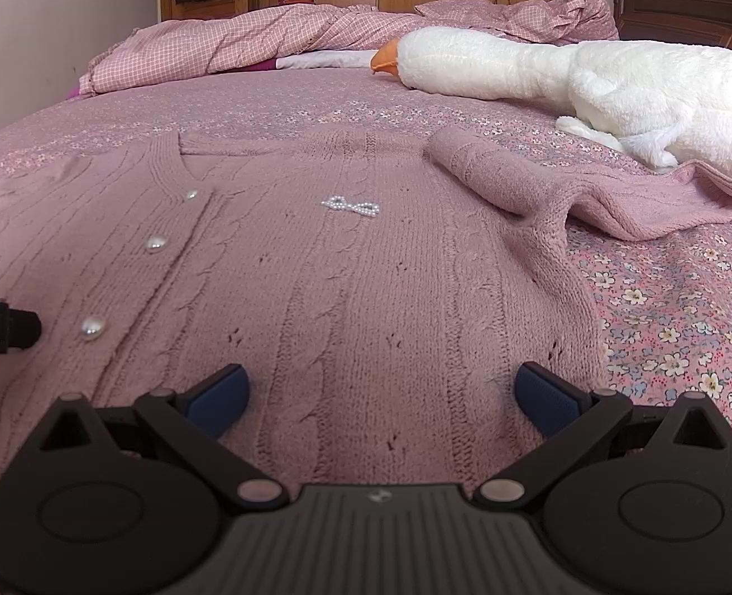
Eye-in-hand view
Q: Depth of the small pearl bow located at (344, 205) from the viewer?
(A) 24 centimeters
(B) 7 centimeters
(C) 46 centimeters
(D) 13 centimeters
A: A
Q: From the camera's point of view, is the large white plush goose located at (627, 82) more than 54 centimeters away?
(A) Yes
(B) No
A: B
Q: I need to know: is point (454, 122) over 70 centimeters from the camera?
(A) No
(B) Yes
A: A
